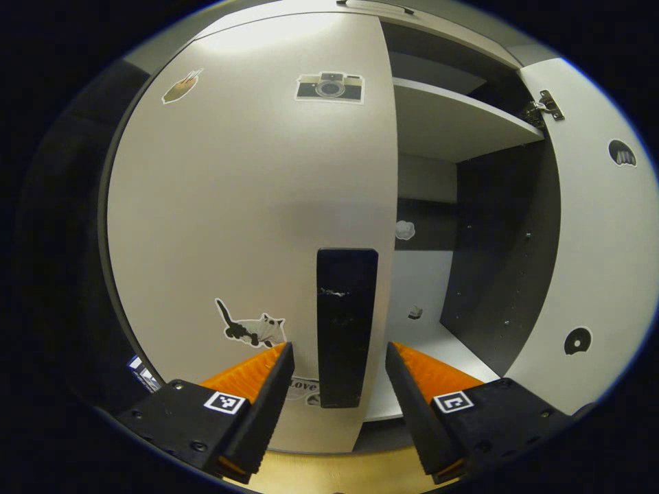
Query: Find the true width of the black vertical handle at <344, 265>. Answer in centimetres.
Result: About 2.9 centimetres.
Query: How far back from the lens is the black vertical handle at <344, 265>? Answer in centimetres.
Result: About 10.6 centimetres.
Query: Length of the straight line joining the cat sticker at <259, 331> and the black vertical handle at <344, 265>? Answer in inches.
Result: About 3.8 inches.
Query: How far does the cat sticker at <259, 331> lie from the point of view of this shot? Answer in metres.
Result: About 0.146 metres.
